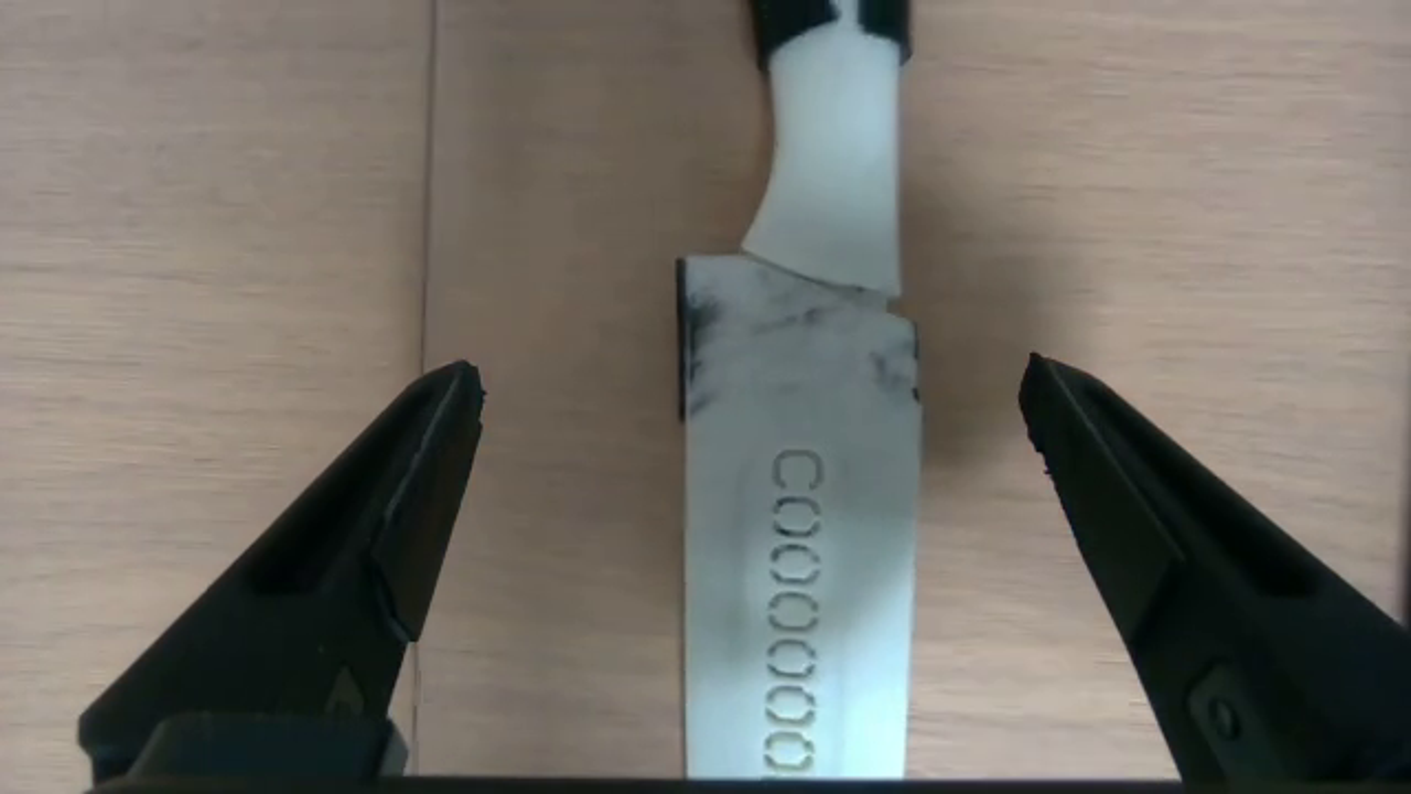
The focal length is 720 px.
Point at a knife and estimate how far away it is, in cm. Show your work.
Position in the image: (801, 398)
Edge pixels: (681, 392), (915, 387)
Span in the image = √((915 - 681)² + (392 - 387)²) = 234 px
Real span ≈ 4.7 cm
Depth = focal length · real span / span in the image = 720 · 4.7 / 234 = 14.5 cm
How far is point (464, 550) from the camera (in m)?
0.159
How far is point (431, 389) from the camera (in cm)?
10.7
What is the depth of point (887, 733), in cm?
14.7
